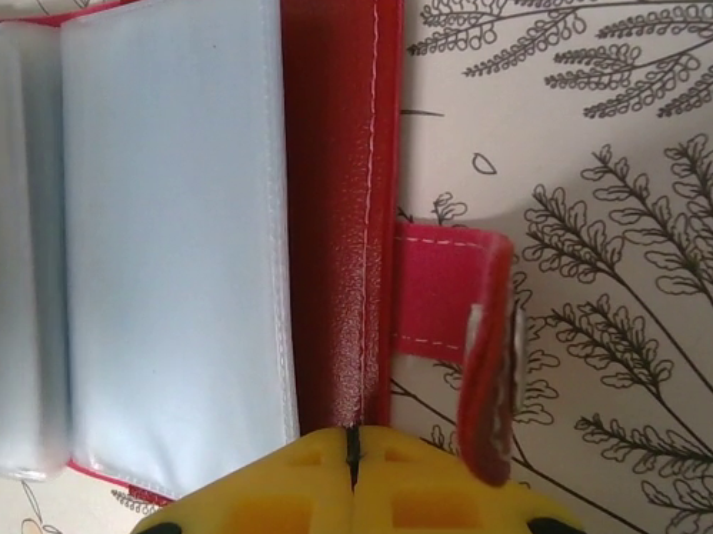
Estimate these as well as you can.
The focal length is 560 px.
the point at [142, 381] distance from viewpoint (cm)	10.6
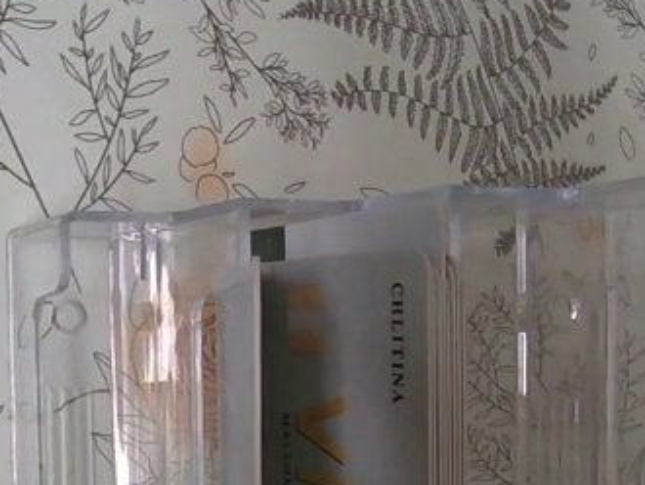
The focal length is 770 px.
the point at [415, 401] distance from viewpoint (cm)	10.6
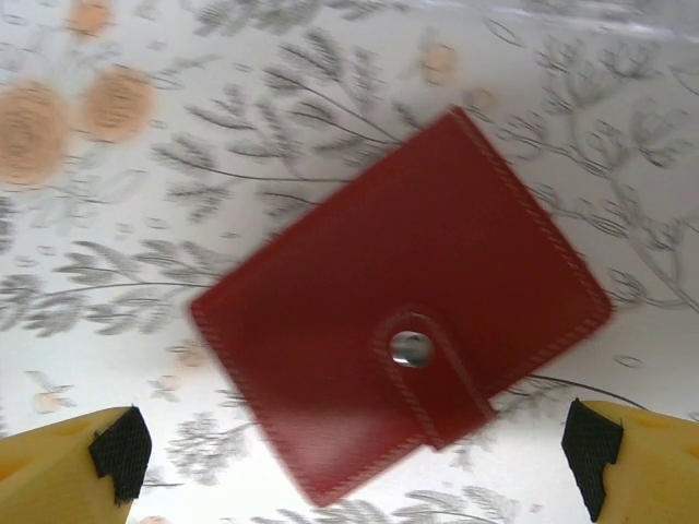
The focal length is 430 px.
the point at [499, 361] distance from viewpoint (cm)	11.9
